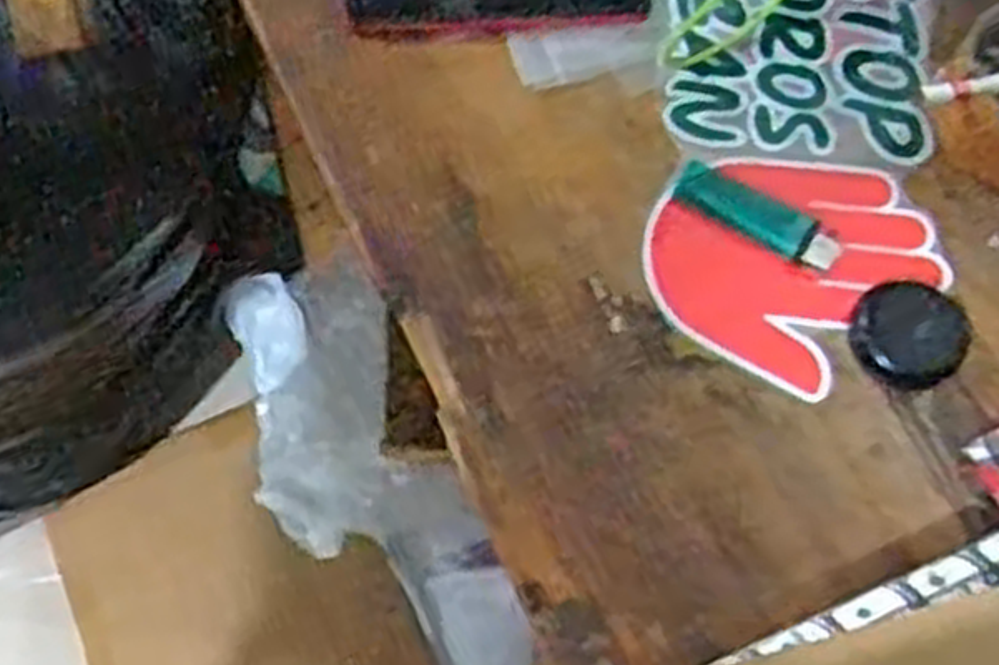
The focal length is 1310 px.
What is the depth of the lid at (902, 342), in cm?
56.9
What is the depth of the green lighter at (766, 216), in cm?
59.9
